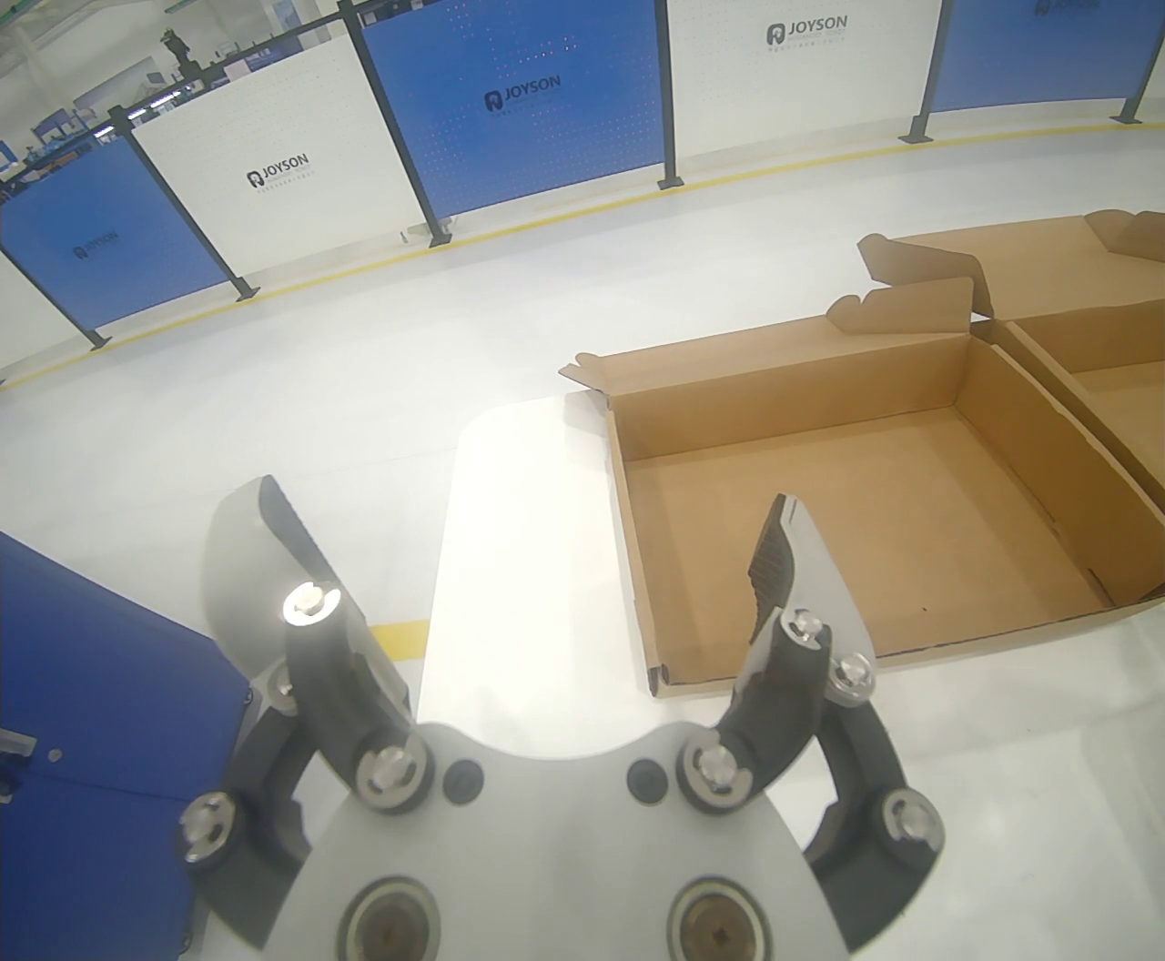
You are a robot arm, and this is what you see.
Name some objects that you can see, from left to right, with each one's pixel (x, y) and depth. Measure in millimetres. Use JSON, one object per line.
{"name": "white partition panel", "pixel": [292, 158], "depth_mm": 2408}
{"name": "blue partition panel", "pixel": [492, 101], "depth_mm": 2257}
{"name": "white partition panel", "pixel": [745, 72], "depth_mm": 2177}
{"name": "open cardboard box", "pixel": [956, 500], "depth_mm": 321}

